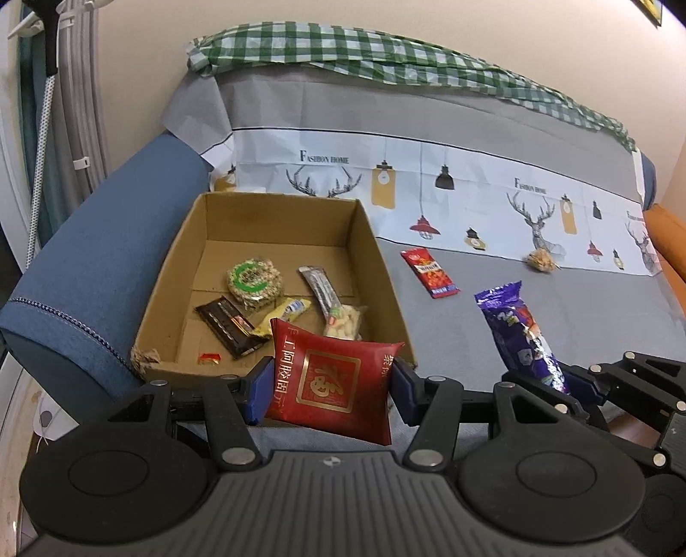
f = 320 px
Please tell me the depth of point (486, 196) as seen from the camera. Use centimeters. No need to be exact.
~77 cm

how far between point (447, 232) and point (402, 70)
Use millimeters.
~427 mm

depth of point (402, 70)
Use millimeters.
~647 mm

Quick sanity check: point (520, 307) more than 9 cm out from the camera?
yes

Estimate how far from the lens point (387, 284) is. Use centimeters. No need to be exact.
~39 cm

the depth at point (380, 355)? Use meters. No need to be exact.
~0.14 m

